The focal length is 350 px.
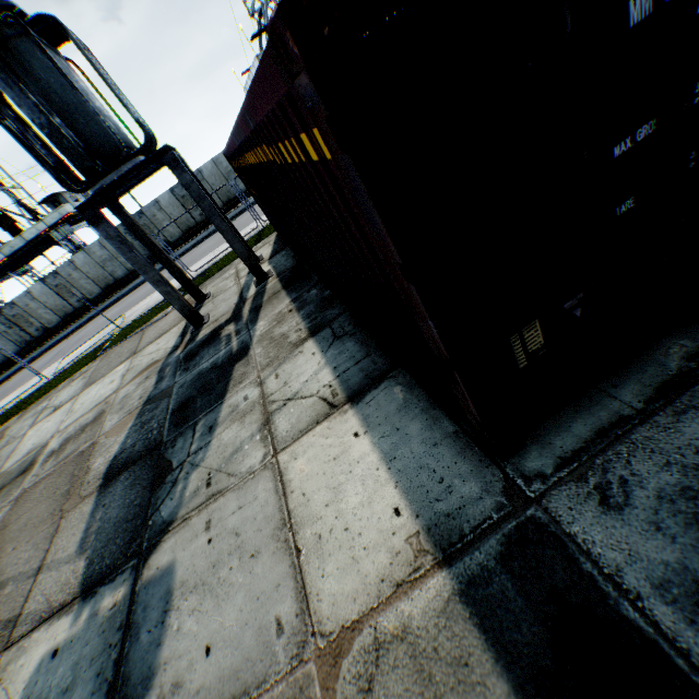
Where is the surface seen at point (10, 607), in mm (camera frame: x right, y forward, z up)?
(-4617, 4758, -3516)

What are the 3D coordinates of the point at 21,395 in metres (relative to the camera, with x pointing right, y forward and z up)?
(-14.08, 14.99, -1.99)

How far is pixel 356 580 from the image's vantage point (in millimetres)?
2721

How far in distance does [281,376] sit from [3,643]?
4660 mm

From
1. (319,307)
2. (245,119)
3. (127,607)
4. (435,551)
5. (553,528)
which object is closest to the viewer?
(553,528)

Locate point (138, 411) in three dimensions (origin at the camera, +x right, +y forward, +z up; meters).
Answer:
(-4.51, 7.46, -1.32)

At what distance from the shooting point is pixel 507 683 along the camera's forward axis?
1930 mm

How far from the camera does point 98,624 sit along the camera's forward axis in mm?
3742

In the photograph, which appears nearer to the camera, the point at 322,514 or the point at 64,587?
the point at 322,514

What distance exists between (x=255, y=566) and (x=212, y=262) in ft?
47.3

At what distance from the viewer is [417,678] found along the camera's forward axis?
6.98 ft

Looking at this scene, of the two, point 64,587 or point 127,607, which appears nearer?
point 127,607

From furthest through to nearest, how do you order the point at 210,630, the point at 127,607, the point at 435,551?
the point at 127,607, the point at 210,630, the point at 435,551

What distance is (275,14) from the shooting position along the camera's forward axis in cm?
122

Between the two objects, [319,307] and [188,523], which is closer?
[188,523]

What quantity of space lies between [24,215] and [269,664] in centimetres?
4290

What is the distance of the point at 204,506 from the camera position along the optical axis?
4.23 meters

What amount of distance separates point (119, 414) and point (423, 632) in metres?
7.98

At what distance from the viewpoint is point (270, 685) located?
251 cm

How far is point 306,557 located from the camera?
3074 mm

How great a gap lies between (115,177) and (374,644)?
9215 millimetres

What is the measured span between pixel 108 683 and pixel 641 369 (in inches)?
211

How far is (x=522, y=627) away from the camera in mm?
2057
